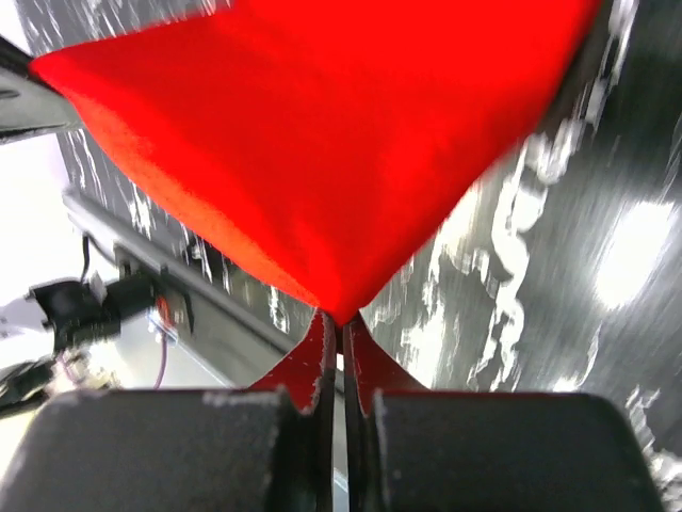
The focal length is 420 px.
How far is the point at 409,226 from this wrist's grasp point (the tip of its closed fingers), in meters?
0.041

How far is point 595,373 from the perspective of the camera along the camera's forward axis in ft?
0.765

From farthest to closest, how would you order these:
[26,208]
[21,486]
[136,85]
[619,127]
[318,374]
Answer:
1. [26,208]
2. [136,85]
3. [619,127]
4. [318,374]
5. [21,486]

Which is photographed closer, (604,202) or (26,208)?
(604,202)

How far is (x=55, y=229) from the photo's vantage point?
2.534 ft

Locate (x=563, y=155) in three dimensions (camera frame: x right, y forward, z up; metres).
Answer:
(0.107, 0.203, 0.052)

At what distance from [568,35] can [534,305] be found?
0.140 m

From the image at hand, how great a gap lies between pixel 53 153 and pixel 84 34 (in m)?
0.309

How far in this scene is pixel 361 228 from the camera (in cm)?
15.0

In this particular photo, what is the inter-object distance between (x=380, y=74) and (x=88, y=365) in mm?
1272

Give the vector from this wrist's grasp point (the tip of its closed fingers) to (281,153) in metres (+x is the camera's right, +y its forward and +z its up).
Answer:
(-0.026, 0.035, 0.067)

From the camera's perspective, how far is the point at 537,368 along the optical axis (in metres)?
0.256

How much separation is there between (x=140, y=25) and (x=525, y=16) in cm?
36.3

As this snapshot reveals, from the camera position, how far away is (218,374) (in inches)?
22.77

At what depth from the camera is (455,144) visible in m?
0.171

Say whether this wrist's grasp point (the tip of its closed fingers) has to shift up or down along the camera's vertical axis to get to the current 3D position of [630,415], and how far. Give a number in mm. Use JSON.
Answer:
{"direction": "down", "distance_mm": 67}

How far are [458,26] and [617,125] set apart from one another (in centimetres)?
8.6

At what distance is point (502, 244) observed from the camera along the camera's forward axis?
9.48 inches

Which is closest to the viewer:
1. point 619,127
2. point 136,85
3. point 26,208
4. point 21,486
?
point 21,486

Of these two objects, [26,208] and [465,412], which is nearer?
[465,412]

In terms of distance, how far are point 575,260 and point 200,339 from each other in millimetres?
494

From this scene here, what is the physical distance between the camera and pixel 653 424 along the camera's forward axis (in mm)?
223

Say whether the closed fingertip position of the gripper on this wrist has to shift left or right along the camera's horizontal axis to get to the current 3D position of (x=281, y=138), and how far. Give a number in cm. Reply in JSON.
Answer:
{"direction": "left", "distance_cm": 2.7}

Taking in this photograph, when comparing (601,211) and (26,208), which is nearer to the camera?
(601,211)

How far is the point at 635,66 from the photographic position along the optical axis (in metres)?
0.173

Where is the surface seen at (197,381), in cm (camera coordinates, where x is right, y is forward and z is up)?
(-22.8, 64.3, -18.7)

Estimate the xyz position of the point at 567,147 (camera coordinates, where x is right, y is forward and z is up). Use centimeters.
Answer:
(10.8, 20.0, 5.5)
